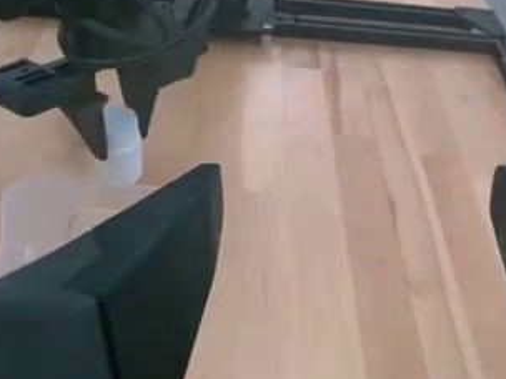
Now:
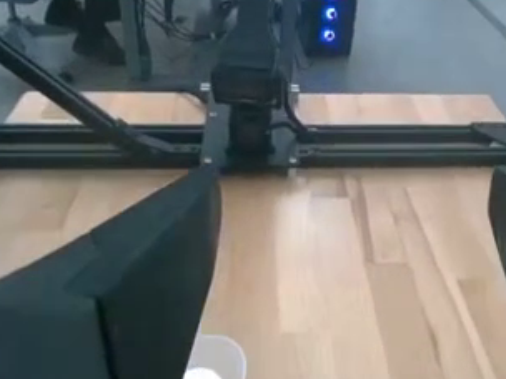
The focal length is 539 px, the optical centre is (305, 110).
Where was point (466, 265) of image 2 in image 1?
[432, 142]
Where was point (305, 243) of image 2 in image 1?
[273, 109]
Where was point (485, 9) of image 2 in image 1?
out of view
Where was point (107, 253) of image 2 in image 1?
on the gripper
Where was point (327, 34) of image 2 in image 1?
out of view
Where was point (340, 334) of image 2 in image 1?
[301, 196]
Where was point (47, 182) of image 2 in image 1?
[6, 27]
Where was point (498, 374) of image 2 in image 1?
[449, 242]
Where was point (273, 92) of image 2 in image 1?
out of view
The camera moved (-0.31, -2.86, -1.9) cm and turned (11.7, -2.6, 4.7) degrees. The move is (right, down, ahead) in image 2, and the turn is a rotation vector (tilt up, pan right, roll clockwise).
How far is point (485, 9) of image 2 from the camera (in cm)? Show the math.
Same point in image 1: out of view, so can't triangulate
Depth by eye ≈ 368.5 cm
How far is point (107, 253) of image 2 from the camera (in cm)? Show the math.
Same point in image 1: it moves with the camera, so can't triangulate
Depth by eye ≈ 6.8 cm
